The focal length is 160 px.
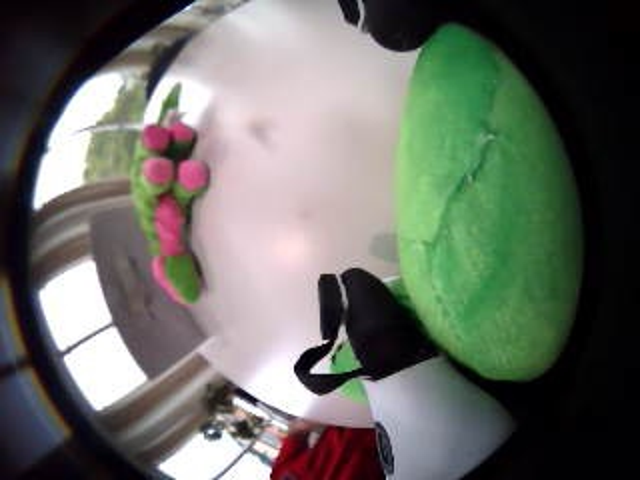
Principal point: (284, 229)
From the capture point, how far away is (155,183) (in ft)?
0.34

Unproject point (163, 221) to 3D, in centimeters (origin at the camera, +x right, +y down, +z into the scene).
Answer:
(-12.3, -0.9, 13.2)

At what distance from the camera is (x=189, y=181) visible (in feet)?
0.41

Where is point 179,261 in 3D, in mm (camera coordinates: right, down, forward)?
(-123, 37, 158)

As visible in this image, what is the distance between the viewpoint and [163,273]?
0.15 meters

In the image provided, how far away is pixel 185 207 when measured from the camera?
152 millimetres

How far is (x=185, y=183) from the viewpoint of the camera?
0.407 feet

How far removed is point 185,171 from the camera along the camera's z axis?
121 mm

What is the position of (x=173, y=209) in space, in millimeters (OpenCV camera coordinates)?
(-111, -21, 134)

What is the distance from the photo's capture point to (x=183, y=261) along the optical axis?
0.16 metres

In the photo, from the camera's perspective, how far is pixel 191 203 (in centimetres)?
16.4

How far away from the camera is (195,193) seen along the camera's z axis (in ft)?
0.44
